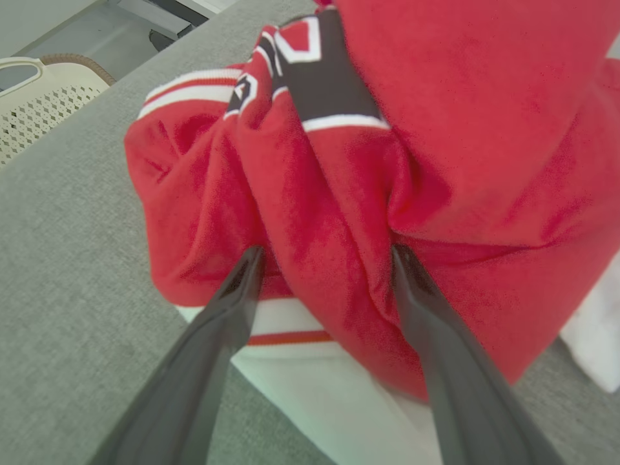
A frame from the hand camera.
the crumpled garment at x=459, y=161 or pixel x=126, y=156 nearer to camera

the crumpled garment at x=459, y=161

